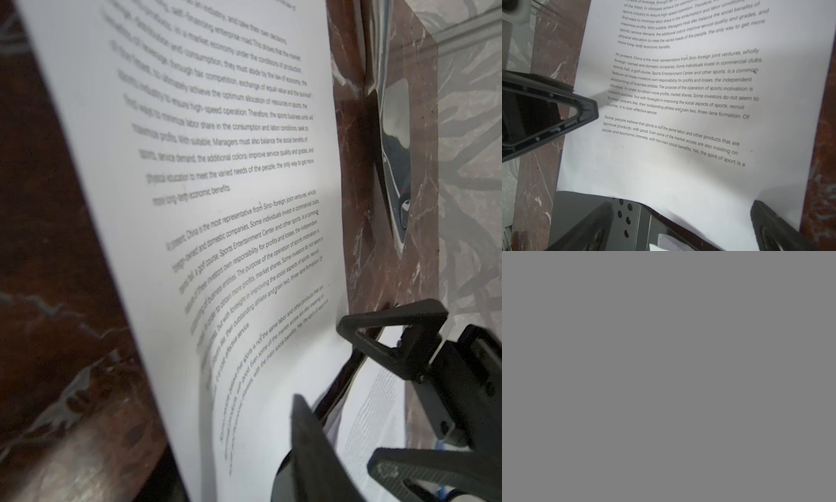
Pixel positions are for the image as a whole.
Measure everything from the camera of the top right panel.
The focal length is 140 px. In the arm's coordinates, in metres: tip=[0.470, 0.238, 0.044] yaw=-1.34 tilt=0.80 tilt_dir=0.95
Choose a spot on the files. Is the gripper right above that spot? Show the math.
Files: at (691, 87)
Going straight down, the gripper lands at: (697, 194)
Error right in the picture ≈ -0.003 m
Error up in the picture ≈ 0.086 m
Picture right, in the arm's axes = (cos(yaw), sin(yaw)) = (cos(-1.34), sin(-1.34)) = (0.229, -0.973)
Picture up, in the arm's axes = (-sin(yaw), cos(yaw)) = (0.973, 0.229)
Move = error right · picture right + error up · picture up = -0.003 · (0.229, -0.973) + 0.086 · (0.973, 0.229) = (0.083, 0.023) m
Goal = tip + move = (0.470, 0.238) + (0.083, 0.023) = (0.553, 0.261) m
Length of the move = √(0.083² + 0.023²) = 0.086 m
Lined up (within 0.02 m)? 0.086 ≥ 0.02, so no
